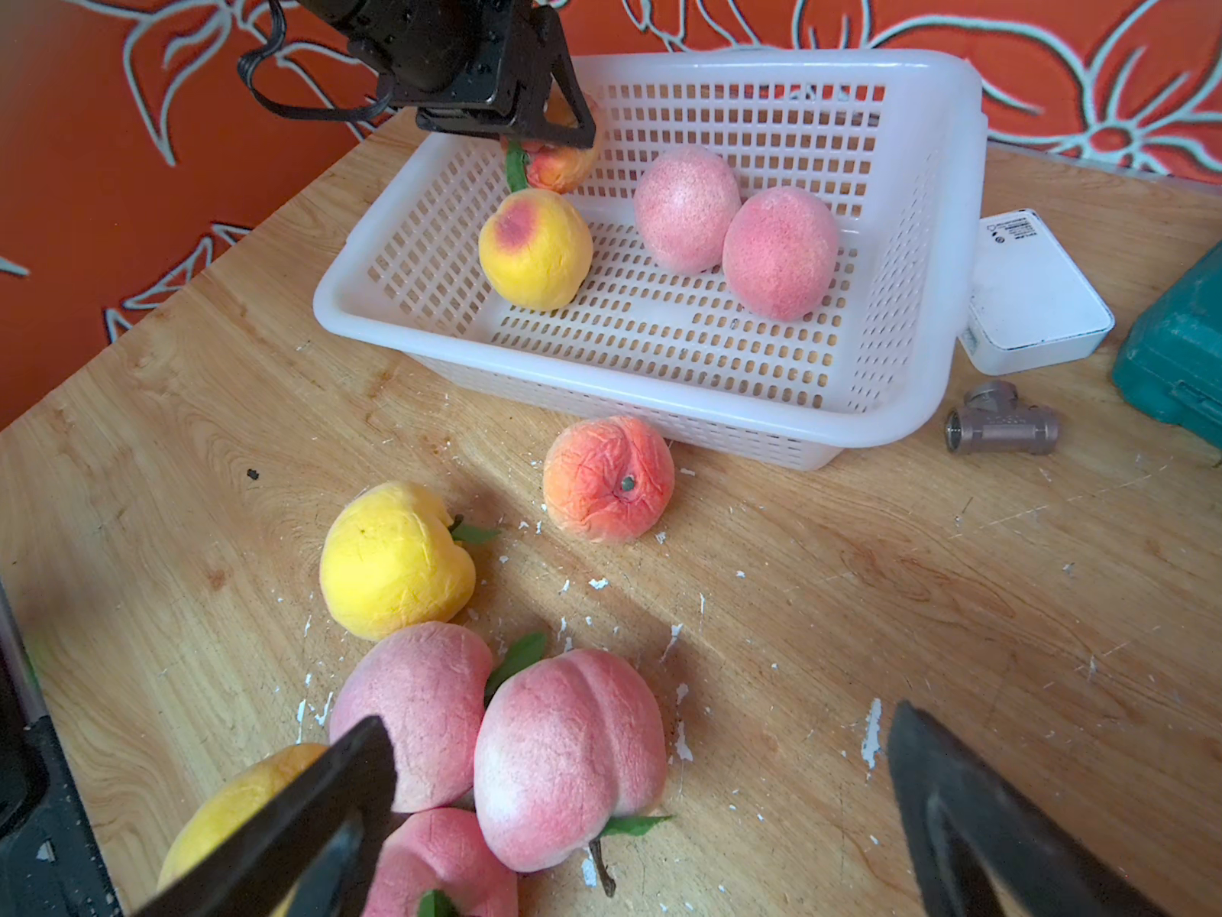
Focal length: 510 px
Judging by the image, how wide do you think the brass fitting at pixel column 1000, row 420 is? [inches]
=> 1.5 inches.
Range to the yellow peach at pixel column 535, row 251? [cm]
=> 35.9 centimeters.
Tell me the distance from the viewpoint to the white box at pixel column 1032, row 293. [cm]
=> 31.3 centimeters.
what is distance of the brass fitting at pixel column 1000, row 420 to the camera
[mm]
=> 277 millimeters.
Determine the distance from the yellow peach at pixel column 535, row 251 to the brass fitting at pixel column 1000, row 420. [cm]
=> 30.3 centimeters.
